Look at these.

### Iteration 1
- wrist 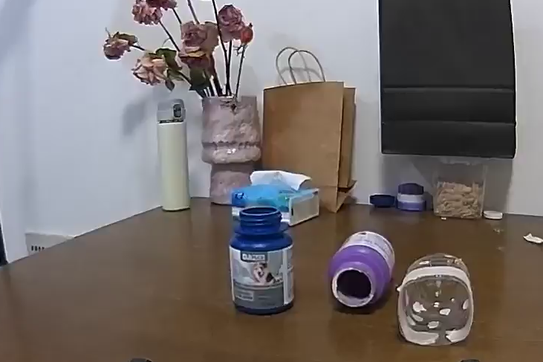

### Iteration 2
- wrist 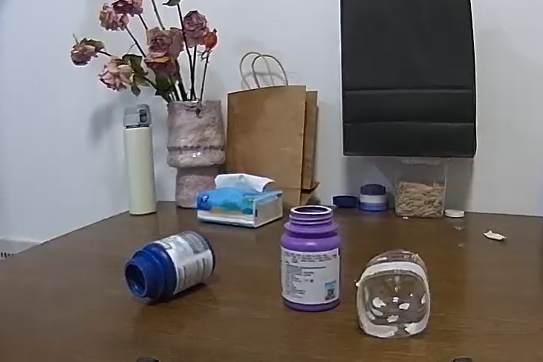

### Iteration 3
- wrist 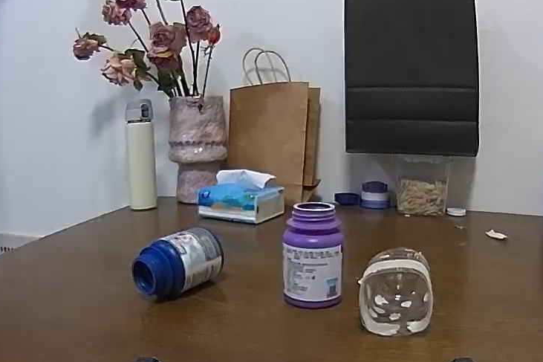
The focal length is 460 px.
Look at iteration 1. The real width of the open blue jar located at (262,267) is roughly 0.061 m.
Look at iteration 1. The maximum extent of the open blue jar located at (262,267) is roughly 0.104 m.
